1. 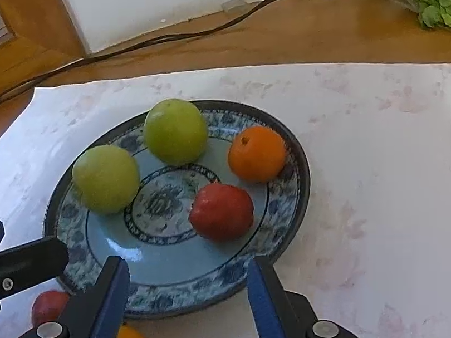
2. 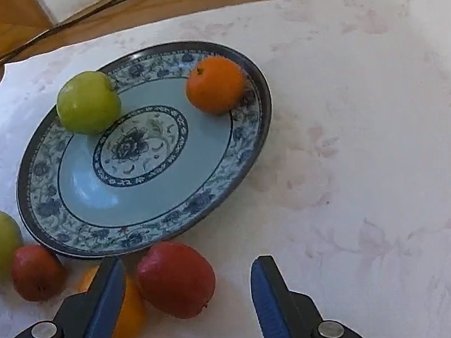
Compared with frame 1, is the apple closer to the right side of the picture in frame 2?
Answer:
no
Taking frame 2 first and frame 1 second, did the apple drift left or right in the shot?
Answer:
right
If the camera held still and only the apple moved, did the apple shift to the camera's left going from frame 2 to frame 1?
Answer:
no
